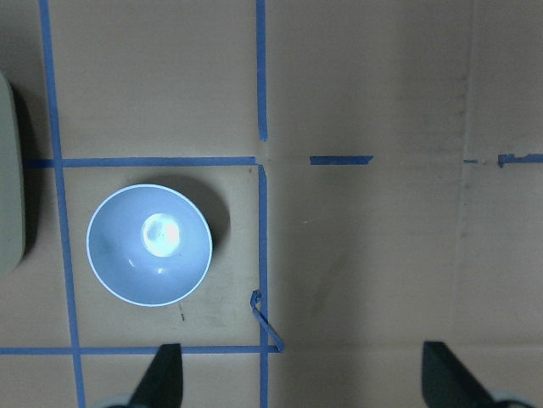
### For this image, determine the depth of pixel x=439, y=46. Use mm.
Approx. 444 mm

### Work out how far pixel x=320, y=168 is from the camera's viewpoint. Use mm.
Approx. 466 mm

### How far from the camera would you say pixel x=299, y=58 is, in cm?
Approx. 45 cm

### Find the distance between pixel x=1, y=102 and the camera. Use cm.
Approx. 42 cm

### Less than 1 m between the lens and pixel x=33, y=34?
Yes

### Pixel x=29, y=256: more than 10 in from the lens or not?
Yes

